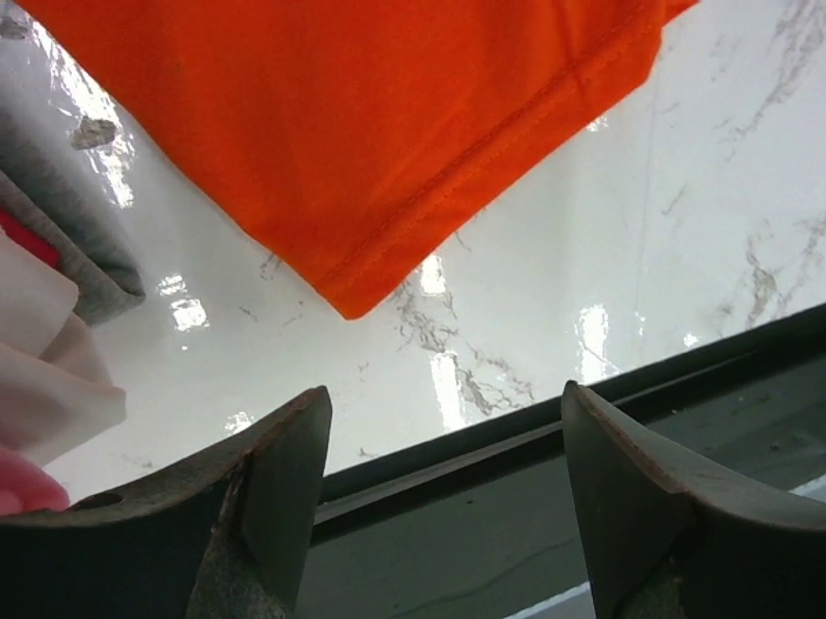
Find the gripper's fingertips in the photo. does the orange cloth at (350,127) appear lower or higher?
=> Higher
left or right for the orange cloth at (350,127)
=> Left
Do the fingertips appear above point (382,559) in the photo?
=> Yes
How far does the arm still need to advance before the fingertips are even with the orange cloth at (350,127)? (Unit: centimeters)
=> 6.0cm
